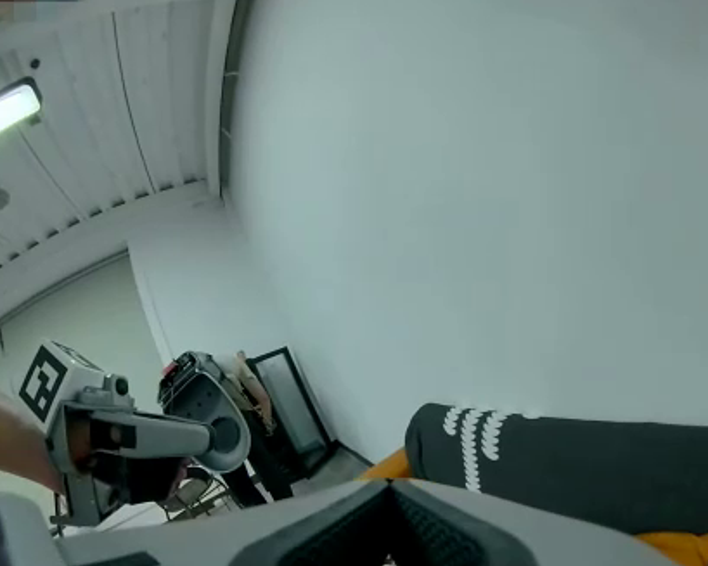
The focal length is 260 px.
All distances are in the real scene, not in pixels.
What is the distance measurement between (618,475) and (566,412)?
14.2 cm

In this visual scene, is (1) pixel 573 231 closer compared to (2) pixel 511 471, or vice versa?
(1) pixel 573 231

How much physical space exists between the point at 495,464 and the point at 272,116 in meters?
1.562

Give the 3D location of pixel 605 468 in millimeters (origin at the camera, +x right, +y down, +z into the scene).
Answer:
(367, 256, 213)

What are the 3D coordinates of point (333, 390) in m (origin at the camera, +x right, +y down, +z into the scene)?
(-0.138, 0.634, 1.483)

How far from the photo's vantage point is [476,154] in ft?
1.378

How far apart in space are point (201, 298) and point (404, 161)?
2.228 m

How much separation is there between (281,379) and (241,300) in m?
0.800

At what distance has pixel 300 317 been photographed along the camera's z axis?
1.595 metres

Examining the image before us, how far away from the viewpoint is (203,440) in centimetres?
18.9

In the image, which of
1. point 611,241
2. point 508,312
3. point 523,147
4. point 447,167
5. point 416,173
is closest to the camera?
point 611,241

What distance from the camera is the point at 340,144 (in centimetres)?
78.8

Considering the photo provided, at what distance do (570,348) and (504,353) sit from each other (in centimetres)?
13.5

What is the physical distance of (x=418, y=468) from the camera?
601 millimetres

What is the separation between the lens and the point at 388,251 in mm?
701

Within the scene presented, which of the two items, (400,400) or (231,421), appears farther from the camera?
(231,421)

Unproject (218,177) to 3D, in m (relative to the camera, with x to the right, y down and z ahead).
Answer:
(-1.284, -1.032, 2.438)

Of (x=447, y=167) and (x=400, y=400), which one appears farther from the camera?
(x=400, y=400)

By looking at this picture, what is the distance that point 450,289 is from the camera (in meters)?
0.539

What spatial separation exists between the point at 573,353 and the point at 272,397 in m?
2.094

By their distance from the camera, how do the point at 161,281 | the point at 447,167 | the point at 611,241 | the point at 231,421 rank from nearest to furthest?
the point at 611,241 < the point at 447,167 < the point at 231,421 < the point at 161,281

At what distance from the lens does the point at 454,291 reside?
531 millimetres

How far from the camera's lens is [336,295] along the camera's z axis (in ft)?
3.459
